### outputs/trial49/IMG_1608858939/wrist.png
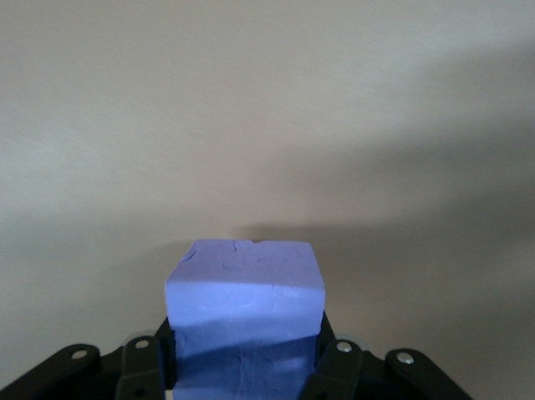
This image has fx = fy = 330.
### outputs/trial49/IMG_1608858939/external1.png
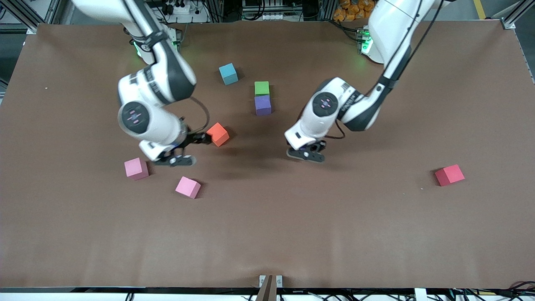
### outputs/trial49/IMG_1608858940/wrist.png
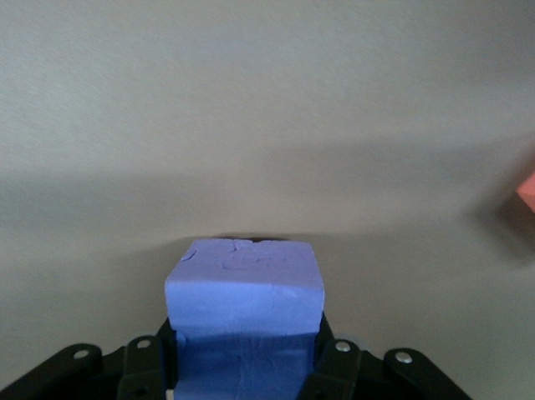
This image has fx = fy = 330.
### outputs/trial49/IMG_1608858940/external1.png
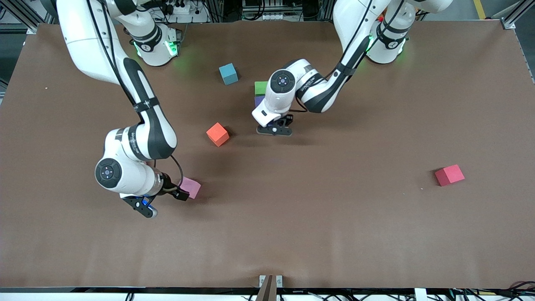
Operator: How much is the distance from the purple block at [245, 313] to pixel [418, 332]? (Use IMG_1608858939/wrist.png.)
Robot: 17.3 cm
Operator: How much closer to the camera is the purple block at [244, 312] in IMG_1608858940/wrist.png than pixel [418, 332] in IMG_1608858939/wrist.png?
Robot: 11.5 cm
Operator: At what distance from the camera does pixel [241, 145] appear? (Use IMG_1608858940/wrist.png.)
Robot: 17.7 cm
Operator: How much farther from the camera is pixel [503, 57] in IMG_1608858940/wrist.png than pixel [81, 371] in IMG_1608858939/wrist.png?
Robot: 8.0 cm
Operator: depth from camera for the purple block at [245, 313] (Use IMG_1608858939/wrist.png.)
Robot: 12.2 cm
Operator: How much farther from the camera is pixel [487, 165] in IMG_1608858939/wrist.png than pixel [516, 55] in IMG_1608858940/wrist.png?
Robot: 4.1 cm
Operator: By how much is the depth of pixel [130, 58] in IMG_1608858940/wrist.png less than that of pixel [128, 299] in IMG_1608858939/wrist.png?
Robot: 5.4 cm
